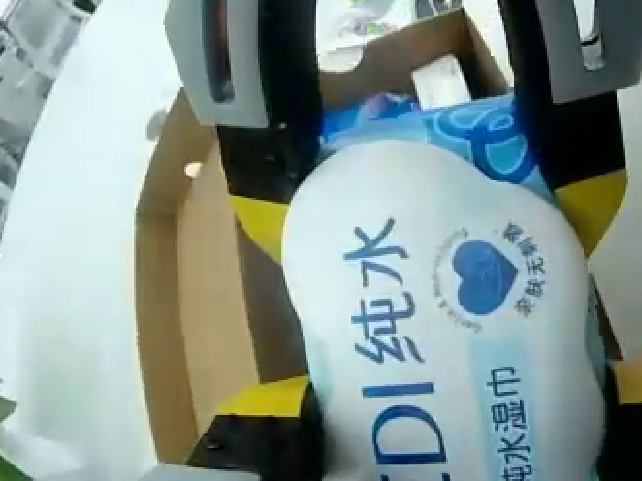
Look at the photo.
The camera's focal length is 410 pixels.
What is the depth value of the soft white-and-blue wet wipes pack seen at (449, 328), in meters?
About 0.086 meters
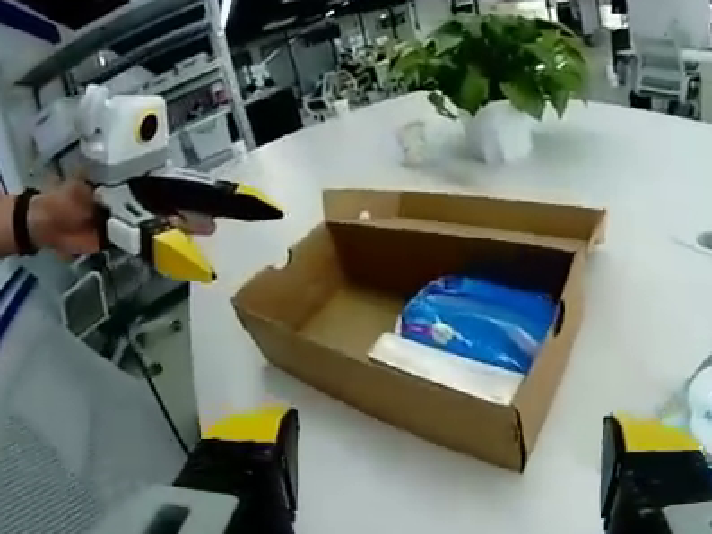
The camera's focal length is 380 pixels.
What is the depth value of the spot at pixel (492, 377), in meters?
About 0.226 meters
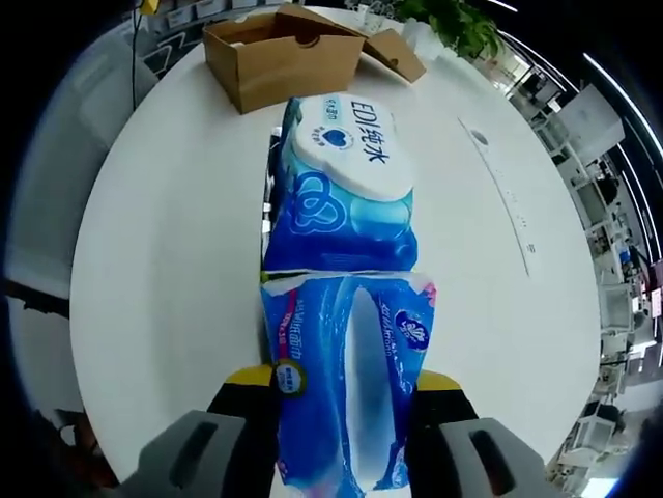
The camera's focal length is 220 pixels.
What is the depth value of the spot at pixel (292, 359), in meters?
About 0.081 meters
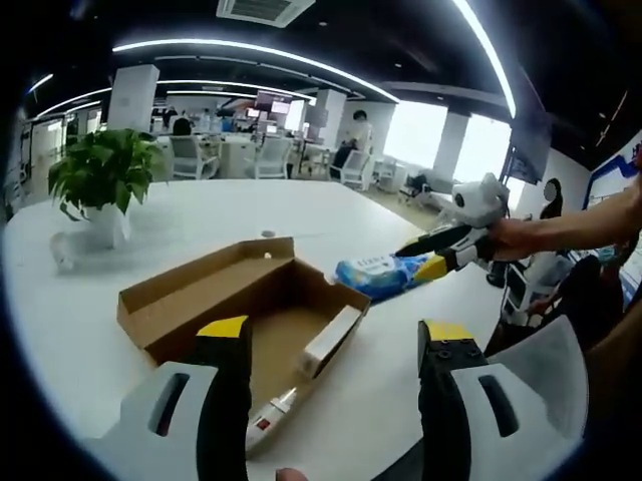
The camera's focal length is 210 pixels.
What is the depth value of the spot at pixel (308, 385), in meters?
About 0.240 meters
